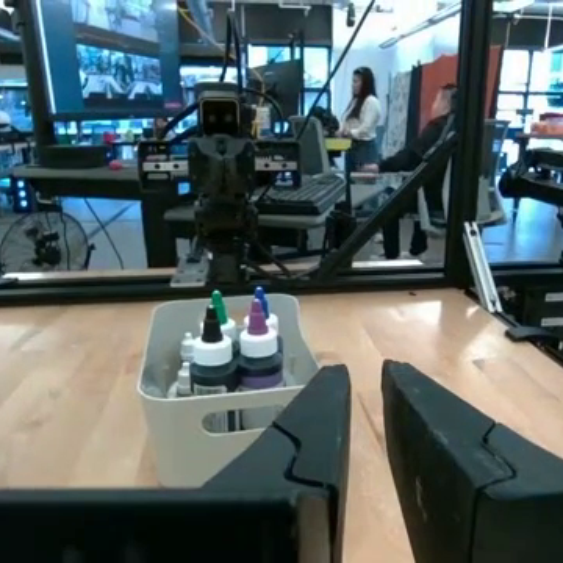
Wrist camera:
Relative to my fingertips, how far to the side is the bottle at [258, 362]? Reply in plain English. -> 0.052 metres left.
How much reach is still needed along the approach axis to get level with the bottle at [258, 362]? Reply in plain English. -> Close to 0.241 metres.
